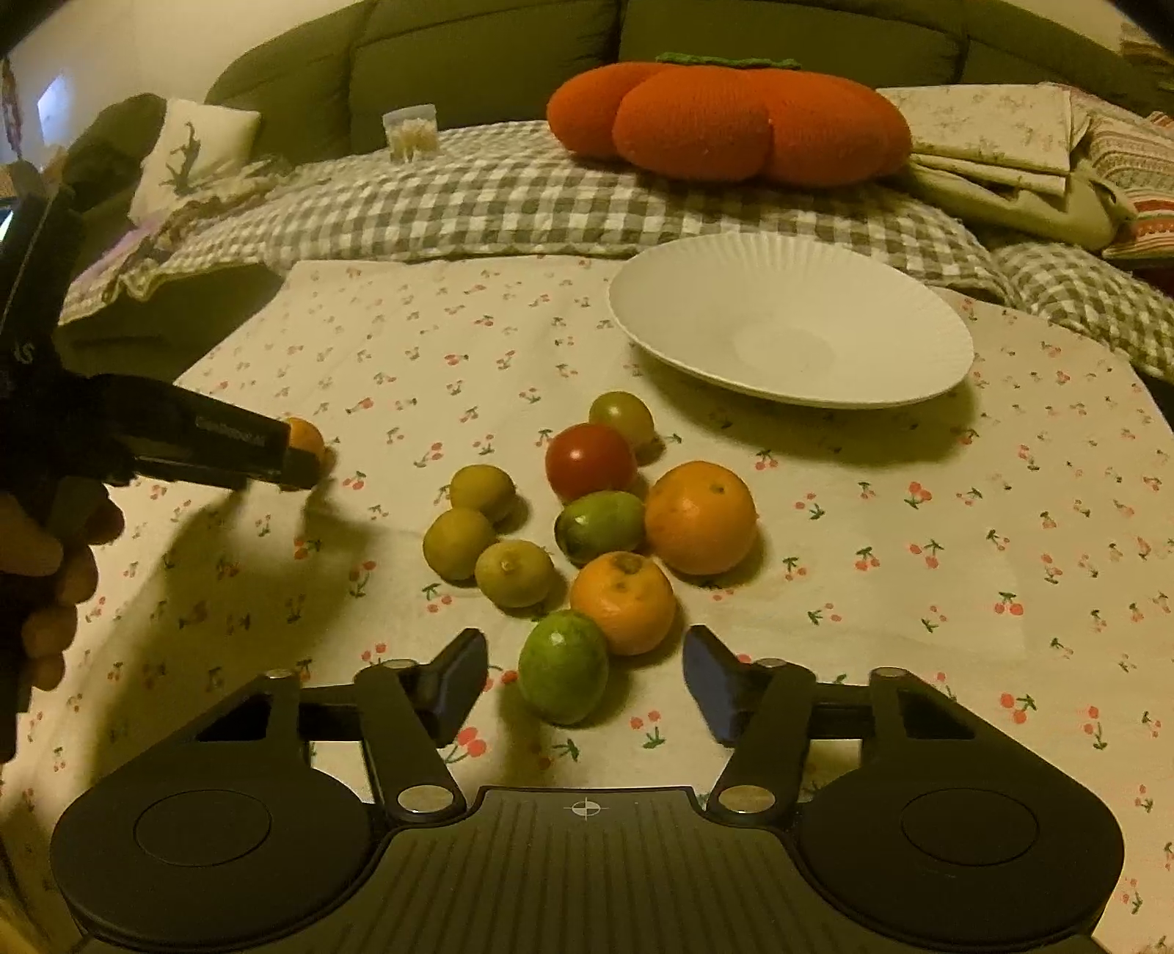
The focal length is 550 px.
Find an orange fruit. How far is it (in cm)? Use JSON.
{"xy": [698, 511], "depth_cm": 18.6}
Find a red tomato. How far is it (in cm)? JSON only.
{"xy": [588, 459], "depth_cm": 21.7}
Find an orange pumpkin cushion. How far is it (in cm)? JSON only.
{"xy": [695, 124], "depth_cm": 34.1}
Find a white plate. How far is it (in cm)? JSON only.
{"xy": [789, 319], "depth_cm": 32.6}
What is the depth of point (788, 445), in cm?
24.7
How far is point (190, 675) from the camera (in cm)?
18.2
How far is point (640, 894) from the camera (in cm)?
4.3
